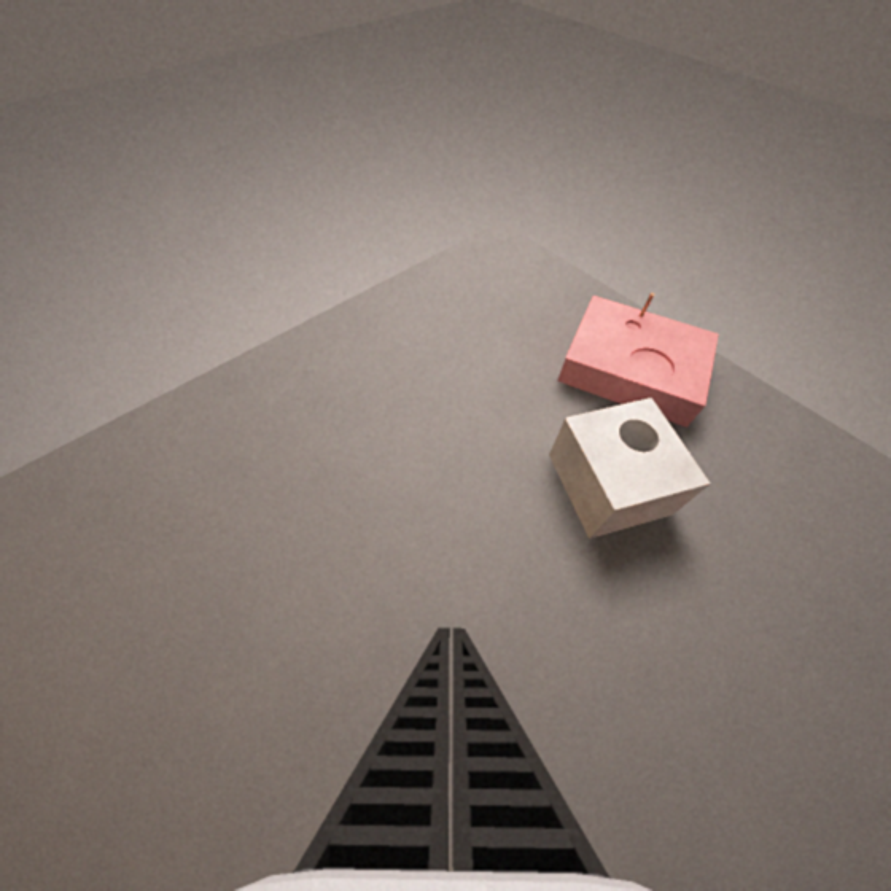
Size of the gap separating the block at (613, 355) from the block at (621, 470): 3.6 centimeters
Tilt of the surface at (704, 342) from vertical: 90°
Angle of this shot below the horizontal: 58°
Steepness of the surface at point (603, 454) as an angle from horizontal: 0°
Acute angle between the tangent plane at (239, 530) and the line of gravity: 90°
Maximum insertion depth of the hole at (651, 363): 0.4 centimeters
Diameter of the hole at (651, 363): 4.2 centimeters
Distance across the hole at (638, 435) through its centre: 3.0 centimeters
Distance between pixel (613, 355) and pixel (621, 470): 14.3 centimeters
